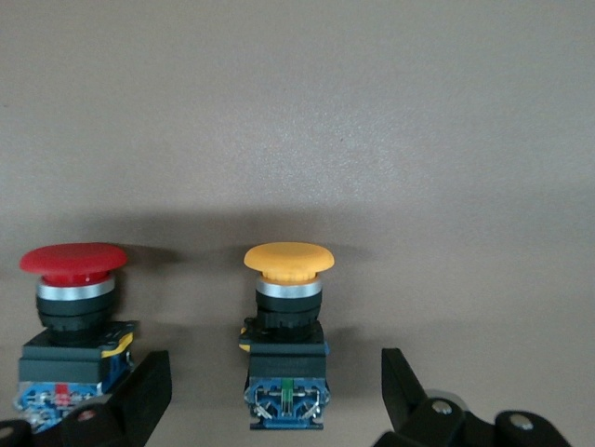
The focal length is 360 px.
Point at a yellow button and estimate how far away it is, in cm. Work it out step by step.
Pixel: (288, 261)
Edge pixels: (244, 263), (334, 263)
Size in pixels = 334 - 244 = 90 px
Actual size ≈ 4.0 cm
Distance = focal length * actual size / size in pixels = 360 * 4.0 / 90 = 16.0 cm
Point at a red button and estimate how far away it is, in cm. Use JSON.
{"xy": [72, 265], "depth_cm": 14.5}
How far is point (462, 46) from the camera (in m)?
0.17
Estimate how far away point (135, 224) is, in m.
0.17
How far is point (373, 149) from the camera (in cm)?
17.3
